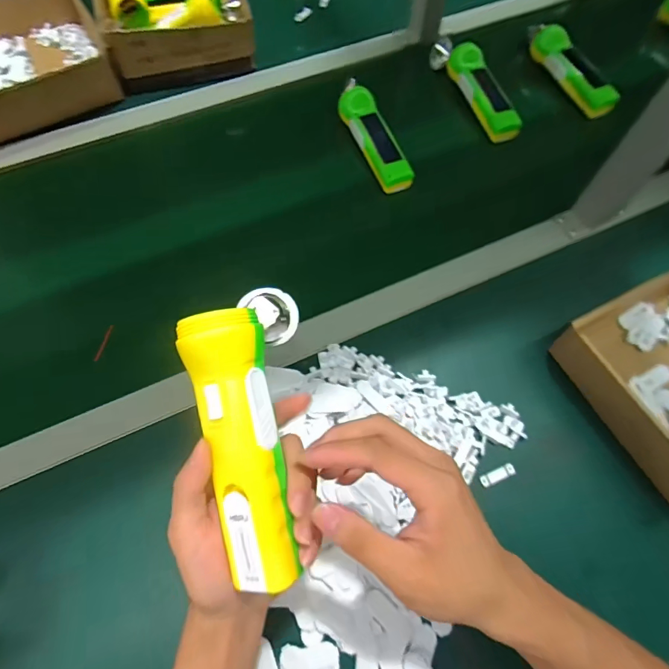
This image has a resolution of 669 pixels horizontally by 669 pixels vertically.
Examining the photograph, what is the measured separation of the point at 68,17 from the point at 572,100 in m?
0.830

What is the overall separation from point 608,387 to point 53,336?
0.804 metres

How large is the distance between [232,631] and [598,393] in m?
0.397

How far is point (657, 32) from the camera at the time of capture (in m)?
0.737

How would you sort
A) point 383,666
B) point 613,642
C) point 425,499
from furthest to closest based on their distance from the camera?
1. point 383,666
2. point 613,642
3. point 425,499

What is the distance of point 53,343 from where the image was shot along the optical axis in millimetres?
705

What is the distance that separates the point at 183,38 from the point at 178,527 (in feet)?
2.254

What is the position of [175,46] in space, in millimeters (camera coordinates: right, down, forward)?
(-240, -434, 624)

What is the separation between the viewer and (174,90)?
0.659 m

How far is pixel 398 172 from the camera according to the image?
1.816 ft

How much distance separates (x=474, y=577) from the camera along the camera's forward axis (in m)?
0.230

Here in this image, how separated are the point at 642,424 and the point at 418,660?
0.298m

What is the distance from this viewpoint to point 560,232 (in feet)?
1.731

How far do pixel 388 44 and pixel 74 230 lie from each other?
603mm

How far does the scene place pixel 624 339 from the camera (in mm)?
479

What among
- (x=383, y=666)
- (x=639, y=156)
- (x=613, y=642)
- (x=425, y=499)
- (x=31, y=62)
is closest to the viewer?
(x=425, y=499)

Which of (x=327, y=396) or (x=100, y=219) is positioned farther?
(x=100, y=219)

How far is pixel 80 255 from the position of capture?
2.204 ft

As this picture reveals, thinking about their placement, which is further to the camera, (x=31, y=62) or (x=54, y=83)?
(x=31, y=62)

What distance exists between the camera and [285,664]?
355 mm

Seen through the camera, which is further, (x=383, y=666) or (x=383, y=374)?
(x=383, y=374)

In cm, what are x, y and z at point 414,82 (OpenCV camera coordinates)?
(14.8, -46.7, 76.7)

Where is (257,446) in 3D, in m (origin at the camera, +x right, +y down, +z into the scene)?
(-0.044, 0.064, 0.237)
